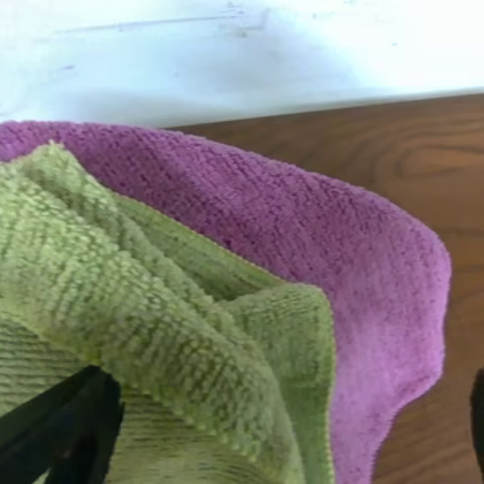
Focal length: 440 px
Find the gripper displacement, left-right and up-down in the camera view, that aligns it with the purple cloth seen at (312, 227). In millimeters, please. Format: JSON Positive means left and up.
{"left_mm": -8, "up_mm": 1}
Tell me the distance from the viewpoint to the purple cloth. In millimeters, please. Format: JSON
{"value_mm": 179}
